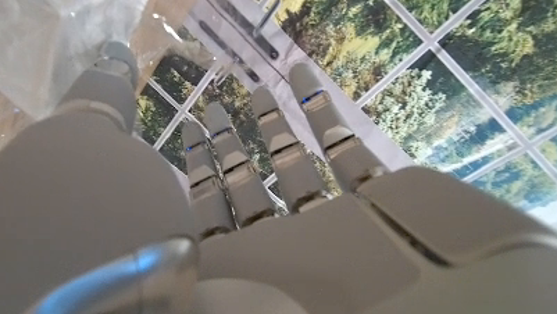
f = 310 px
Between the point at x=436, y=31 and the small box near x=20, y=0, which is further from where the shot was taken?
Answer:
The more distant is the point at x=436, y=31.
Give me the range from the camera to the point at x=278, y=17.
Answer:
Around 44.7 cm.
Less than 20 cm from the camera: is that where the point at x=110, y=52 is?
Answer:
Yes.
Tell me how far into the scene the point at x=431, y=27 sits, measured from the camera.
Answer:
Roughly 43.7 cm.
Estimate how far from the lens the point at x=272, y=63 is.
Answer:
About 47.6 cm from the camera.
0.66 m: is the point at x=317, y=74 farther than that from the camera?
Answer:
No.
